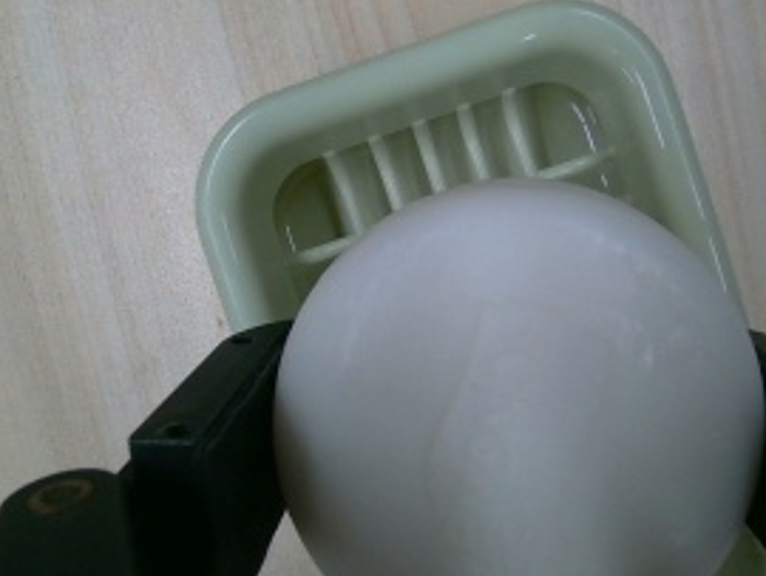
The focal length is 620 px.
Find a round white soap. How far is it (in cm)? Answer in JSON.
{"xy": [520, 398], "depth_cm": 6.9}
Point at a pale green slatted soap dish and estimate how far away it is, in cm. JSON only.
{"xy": [600, 129], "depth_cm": 11.1}
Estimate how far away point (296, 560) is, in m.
0.144
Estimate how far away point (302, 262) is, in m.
0.119
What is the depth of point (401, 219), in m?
0.073
